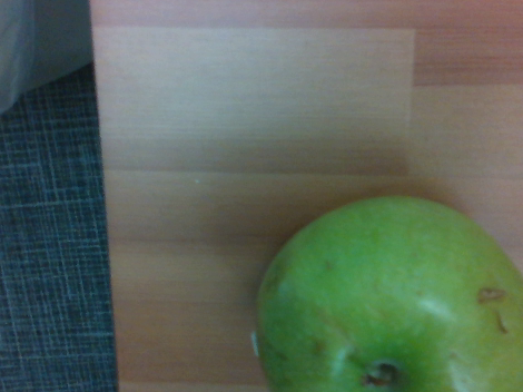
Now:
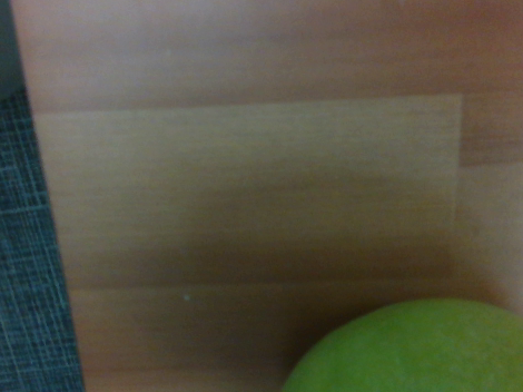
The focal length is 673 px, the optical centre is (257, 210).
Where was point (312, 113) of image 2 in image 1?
[302, 36]
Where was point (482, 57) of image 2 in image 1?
[431, 0]
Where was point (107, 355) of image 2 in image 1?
[131, 228]
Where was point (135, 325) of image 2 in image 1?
[155, 204]
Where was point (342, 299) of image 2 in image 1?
[318, 191]
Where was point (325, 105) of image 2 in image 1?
[312, 31]
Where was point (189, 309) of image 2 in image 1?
[198, 192]
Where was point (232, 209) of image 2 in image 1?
[237, 111]
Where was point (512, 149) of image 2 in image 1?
[452, 74]
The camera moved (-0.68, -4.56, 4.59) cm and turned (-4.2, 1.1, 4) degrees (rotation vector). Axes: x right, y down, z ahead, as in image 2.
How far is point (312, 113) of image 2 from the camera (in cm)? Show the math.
In image 1: (302, 36)
Lens distortion: small
Corrected for the turn = (302, 36) rotated by (4.2, -1.1, -4) degrees = (276, -20)
Shift in y = -20 − 113 = -133 px
Pixels from centre = -20 − 210 = -230 px
Depth = (focal length × move down − pixels from centre × move ahead) / shift = (673 × (-4.56) − (-230) × 4.59) / (-133) = (-3068.88 − (-1055.7)) / (-133) = -2013.18 / (-133) = 15.1 cm
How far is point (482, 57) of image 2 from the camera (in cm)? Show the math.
In image 1: (431, 0)
Lens distortion: small
Corrected for the turn = (431, 0) rotated by (4.2, -1.1, -4) degrees = (405, -66)
Shift in y = -66 − 57 = -123 px
Pixels from centre = -66 − 210 = -276 px
Depth = (focal length × move down − pixels from centre × move ahead) / shift = (673 × (-4.56) − (-276) × 4.59) / (-123) = (-3068.88 − (-1266.84)) / (-123) = -1802.04 / (-123) = 14.7 cm
